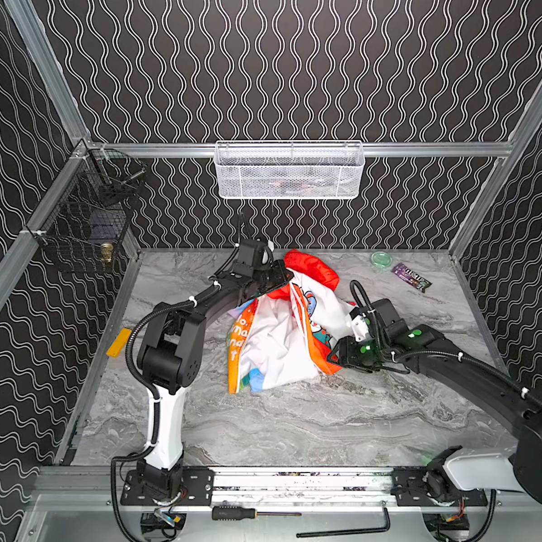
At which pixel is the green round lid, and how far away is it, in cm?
(383, 261), 118.0 cm
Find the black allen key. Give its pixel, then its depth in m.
(386, 512), 0.722 m
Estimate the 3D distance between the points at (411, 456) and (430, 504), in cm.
9.9
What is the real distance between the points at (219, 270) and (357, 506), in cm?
61.6
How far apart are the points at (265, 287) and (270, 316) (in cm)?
14.6
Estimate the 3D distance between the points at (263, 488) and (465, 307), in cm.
80.3
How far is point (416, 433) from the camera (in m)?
0.834
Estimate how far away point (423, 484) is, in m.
0.756
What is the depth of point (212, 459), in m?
0.797
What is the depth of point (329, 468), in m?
0.784
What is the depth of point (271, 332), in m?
0.956
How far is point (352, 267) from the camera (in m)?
1.187
